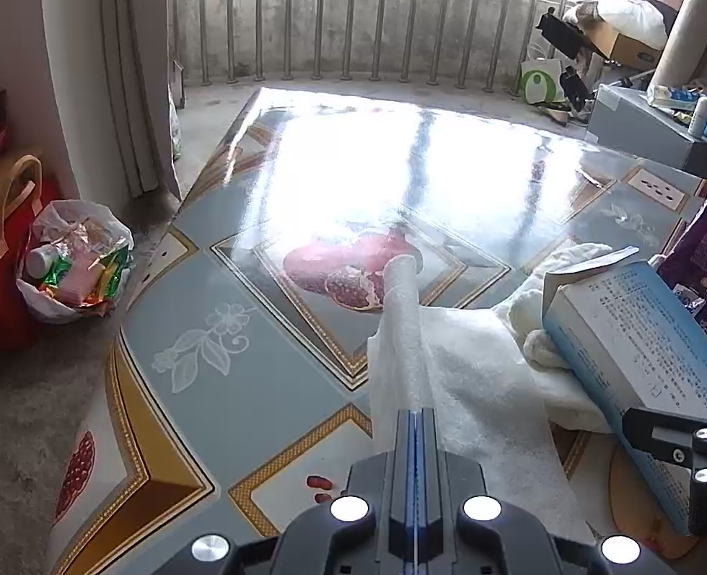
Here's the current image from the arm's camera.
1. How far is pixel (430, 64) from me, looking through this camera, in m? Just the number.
2.045
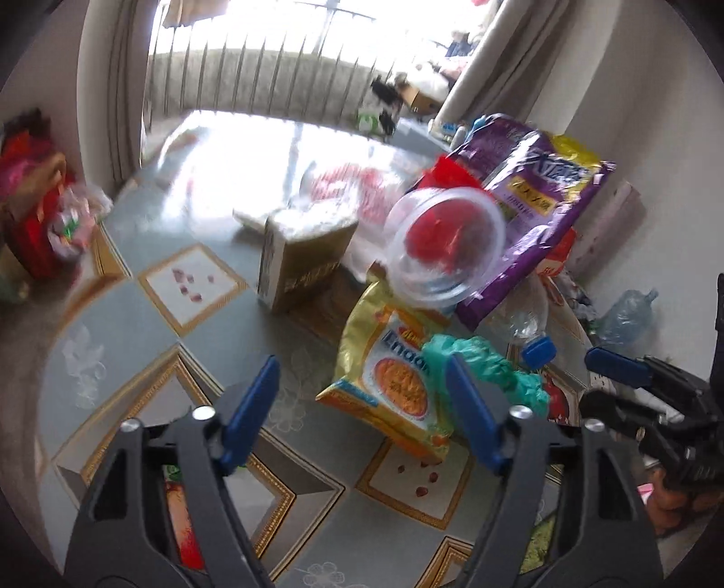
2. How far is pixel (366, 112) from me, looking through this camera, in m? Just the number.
1.955
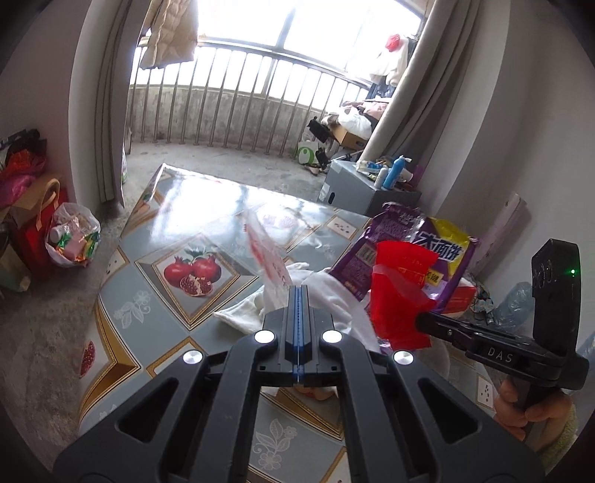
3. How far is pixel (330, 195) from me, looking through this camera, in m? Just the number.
1.313
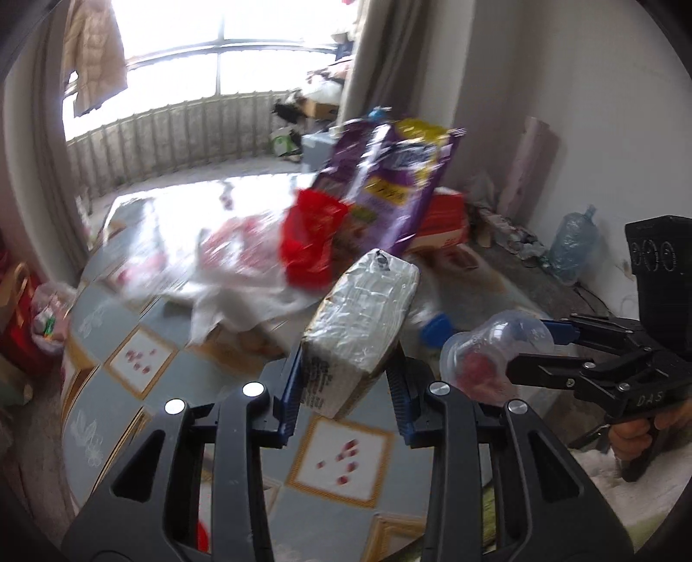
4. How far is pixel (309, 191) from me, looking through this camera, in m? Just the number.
0.278
